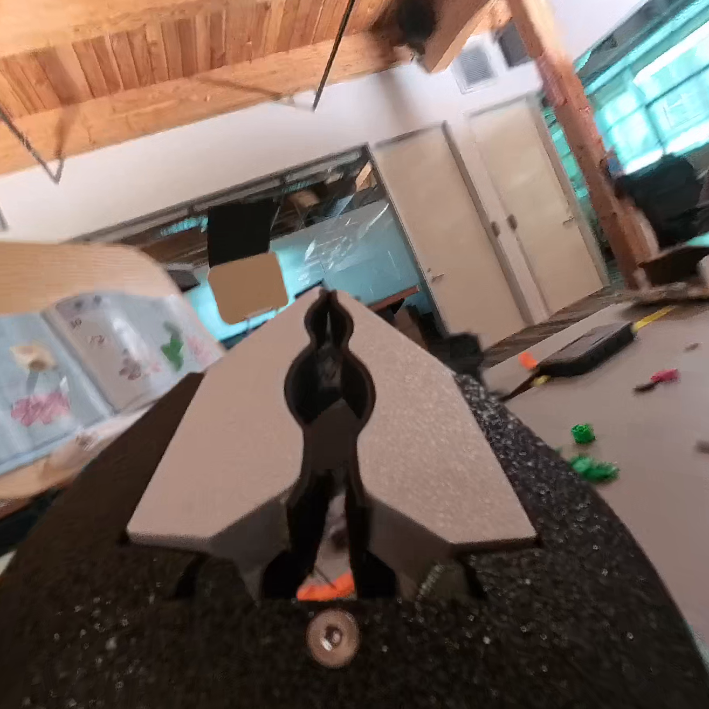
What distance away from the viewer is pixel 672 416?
36.0 centimetres

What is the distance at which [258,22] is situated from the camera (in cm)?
346.0

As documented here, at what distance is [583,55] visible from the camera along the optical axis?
4.590 m

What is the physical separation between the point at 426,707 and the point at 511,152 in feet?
18.588

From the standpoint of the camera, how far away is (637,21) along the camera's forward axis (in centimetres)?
447.0

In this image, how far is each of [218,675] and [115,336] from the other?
16.44 inches

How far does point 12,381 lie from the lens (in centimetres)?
31.8

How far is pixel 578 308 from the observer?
4.808m

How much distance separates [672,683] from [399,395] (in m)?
0.055

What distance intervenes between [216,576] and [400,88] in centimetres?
524.9

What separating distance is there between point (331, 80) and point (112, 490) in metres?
4.887

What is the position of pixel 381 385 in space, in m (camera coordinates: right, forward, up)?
(0.005, 0.094, -0.006)

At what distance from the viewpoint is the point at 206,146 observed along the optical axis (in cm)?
379.5

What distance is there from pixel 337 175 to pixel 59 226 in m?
2.543

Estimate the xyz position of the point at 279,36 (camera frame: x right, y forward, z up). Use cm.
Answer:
(-69.0, 375.1, 288.0)

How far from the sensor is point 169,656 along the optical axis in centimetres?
4.8

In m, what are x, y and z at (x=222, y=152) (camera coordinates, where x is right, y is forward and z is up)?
(-1.225, 3.843, 1.871)

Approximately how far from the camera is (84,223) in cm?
346.1
